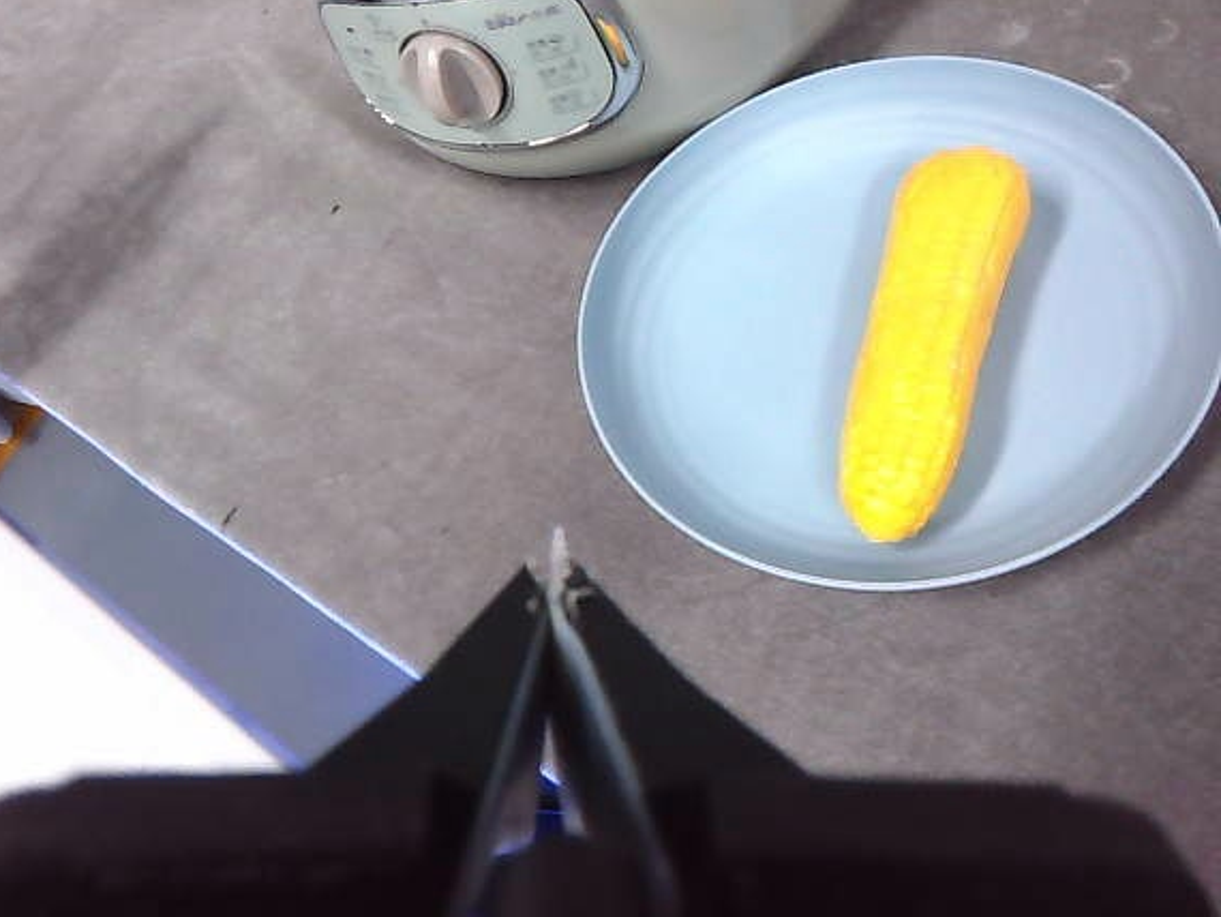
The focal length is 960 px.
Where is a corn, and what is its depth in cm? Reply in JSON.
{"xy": [937, 339], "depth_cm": 28.5}
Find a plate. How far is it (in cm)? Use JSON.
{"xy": [707, 296], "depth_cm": 36.2}
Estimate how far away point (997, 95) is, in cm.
34.3
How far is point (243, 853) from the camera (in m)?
0.052
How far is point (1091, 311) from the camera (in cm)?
30.9
